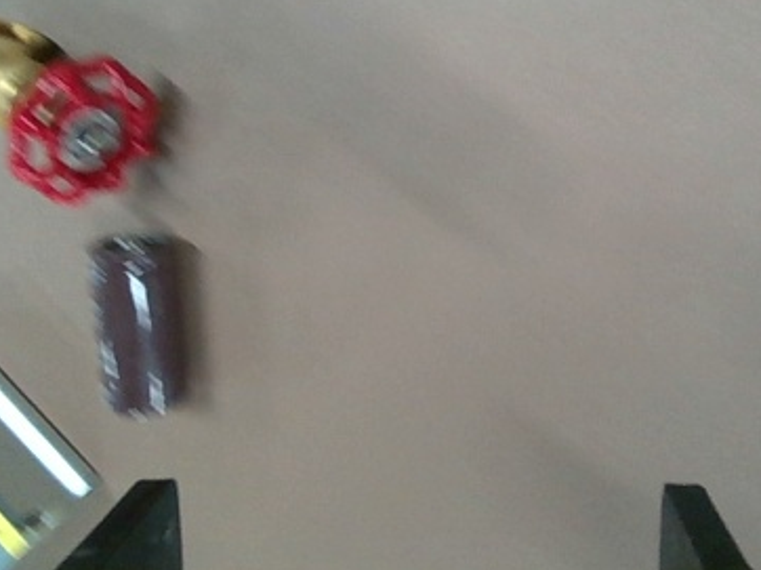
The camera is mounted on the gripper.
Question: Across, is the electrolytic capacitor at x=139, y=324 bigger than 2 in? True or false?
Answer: False

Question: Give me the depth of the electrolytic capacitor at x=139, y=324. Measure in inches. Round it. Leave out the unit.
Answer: 11

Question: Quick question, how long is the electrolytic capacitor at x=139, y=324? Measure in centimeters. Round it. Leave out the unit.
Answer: 7

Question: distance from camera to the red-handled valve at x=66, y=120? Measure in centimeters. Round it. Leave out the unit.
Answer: 25

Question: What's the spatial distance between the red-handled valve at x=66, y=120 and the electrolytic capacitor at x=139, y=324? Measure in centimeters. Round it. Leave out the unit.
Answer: 8

